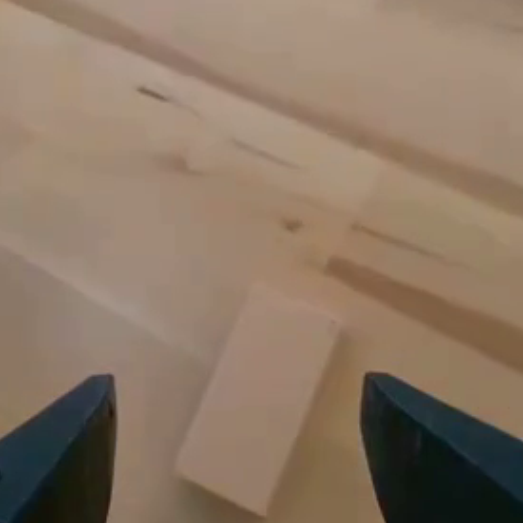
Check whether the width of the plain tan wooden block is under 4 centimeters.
yes
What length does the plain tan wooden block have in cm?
I'd say 6 centimeters.
